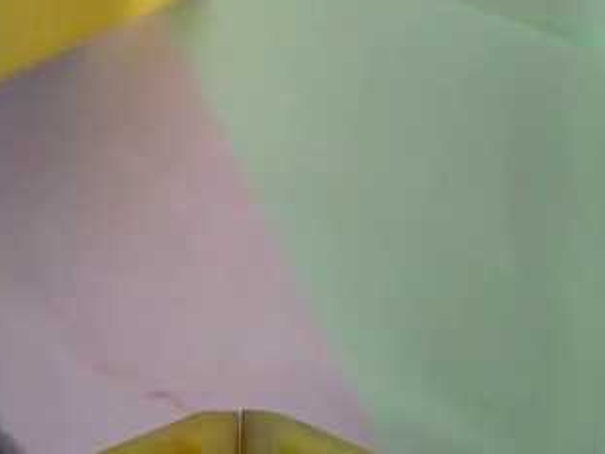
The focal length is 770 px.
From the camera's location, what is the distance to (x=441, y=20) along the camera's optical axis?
9.4cm

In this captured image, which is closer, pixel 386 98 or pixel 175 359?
pixel 386 98

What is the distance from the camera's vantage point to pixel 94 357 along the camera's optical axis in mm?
179

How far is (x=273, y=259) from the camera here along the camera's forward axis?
0.127 meters

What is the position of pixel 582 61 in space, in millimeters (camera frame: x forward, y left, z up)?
(85, -30, 18)

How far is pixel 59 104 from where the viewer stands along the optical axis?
0.157 meters

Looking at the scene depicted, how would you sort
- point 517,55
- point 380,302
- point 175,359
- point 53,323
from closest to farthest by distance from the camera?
point 517,55 < point 380,302 < point 175,359 < point 53,323

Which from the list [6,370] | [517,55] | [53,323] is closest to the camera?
[517,55]

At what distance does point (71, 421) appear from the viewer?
19.8 cm

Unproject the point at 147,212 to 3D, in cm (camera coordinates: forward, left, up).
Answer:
(14.7, 3.0, 0.3)

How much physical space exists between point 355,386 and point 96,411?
8.8 centimetres

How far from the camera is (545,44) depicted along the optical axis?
8.7cm

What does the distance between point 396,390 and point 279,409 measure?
0.093 feet

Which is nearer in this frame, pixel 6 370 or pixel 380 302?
pixel 380 302

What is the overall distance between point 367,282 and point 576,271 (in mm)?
32

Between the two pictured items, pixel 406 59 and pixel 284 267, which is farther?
pixel 284 267

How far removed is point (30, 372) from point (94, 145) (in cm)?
8.4

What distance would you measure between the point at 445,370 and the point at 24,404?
14.7 cm

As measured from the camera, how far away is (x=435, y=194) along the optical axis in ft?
0.337

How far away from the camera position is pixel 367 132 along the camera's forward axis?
107mm

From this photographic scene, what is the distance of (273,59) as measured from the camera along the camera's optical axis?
0.114m

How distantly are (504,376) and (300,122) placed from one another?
0.045 metres

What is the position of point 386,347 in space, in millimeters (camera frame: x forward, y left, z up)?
(117, -12, -18)
